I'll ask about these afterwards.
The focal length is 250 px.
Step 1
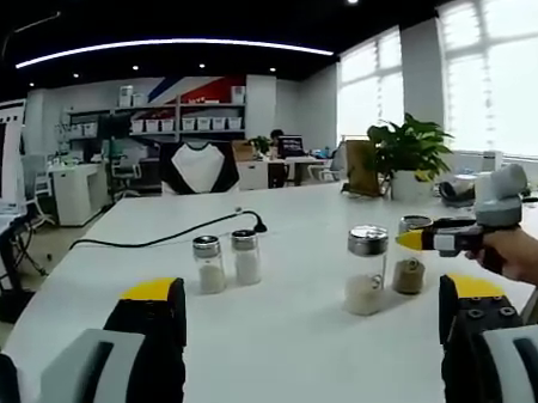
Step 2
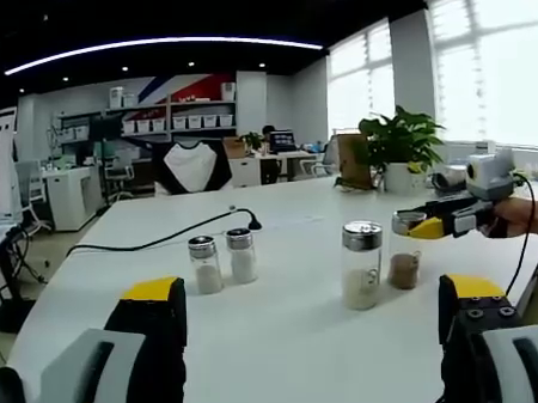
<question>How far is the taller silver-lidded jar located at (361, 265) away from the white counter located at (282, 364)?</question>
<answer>16.0 cm.</answer>
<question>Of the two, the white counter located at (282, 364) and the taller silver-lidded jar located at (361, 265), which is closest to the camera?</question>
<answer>The white counter.</answer>
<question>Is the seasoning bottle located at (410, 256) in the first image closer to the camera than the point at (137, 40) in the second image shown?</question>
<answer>Yes.</answer>
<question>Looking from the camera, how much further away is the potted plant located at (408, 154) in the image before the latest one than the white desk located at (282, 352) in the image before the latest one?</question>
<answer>60.1 cm.</answer>
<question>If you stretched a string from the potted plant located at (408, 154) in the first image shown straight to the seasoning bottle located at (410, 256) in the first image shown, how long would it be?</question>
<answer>68.9 cm.</answer>
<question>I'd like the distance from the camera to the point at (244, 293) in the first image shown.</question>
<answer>39.3 cm.</answer>
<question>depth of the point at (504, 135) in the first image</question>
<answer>145.8 cm.</answer>
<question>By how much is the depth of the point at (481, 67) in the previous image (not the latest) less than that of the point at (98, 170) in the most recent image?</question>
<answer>203.8 cm.</answer>
